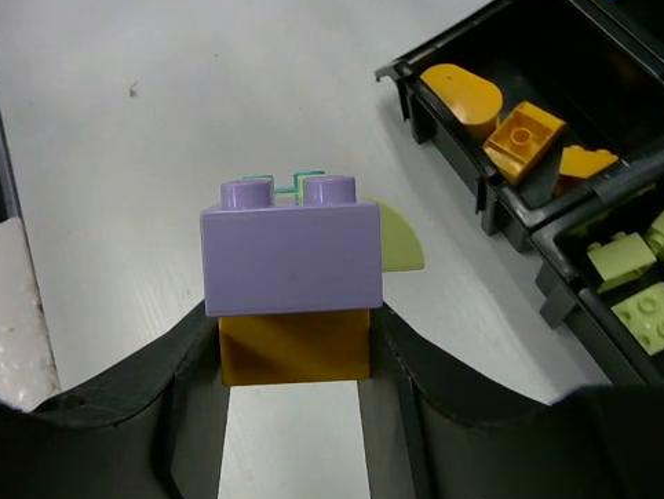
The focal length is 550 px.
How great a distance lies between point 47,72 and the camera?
1.746ft

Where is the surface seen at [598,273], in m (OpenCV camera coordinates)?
(0.155, 0.014, 0.327)

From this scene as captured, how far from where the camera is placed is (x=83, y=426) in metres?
0.047

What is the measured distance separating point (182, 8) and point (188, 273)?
0.281 m

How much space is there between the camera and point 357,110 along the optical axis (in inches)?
17.20

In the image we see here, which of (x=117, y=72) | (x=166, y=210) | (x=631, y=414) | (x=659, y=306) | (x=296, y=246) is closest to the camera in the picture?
(x=631, y=414)

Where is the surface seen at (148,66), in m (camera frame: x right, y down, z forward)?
(-0.177, -0.176, 0.504)

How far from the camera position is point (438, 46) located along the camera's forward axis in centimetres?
39.2

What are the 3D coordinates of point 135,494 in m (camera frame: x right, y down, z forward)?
(-0.022, 0.028, 0.061)

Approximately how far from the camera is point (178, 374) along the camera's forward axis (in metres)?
0.087

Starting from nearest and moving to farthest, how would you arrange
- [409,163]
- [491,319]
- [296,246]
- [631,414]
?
[631,414] < [296,246] < [491,319] < [409,163]

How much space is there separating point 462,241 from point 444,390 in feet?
1.021

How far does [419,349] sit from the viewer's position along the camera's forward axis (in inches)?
3.99

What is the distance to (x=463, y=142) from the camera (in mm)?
325

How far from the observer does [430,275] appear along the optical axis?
1.244 feet

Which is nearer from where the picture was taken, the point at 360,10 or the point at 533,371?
the point at 533,371

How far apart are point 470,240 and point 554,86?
13.6 centimetres

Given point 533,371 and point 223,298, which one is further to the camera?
point 533,371

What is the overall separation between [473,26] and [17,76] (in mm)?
459

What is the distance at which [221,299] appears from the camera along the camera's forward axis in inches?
3.97

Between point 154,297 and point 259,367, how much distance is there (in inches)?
12.74

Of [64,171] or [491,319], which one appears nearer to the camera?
[491,319]

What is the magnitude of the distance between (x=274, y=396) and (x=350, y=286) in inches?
11.41
